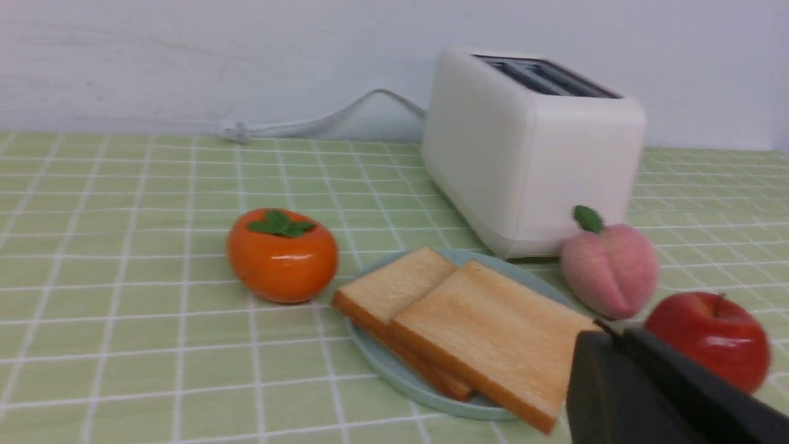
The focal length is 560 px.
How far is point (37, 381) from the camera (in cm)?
34.2
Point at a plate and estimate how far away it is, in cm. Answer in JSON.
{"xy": [481, 409], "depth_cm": 34.7}
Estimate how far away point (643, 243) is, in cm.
46.8
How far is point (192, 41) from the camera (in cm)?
68.0
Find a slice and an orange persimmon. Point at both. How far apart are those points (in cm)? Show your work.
Slice: at (371, 298), depth: about 40.2 cm
Orange persimmon: at (283, 254), depth: about 40.9 cm
Gap across the image: about 7.2 cm
Depth gap = 40.9 - 40.2 = 0.7 cm
Total distance = sqrt(gap across the image^2 + depth gap^2) = sqrt(7.2^2 + 0.7^2) = 7.2 cm
